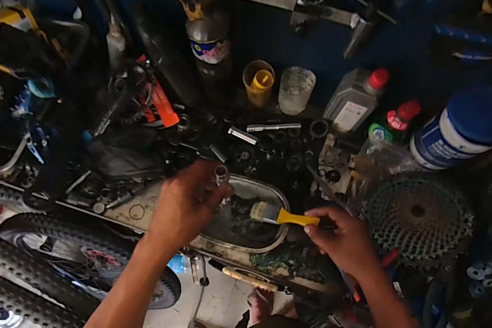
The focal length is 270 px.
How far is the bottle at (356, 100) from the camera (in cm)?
55.7
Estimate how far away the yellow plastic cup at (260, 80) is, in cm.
61.4
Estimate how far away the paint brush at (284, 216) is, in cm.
54.0
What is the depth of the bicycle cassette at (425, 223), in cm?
53.8
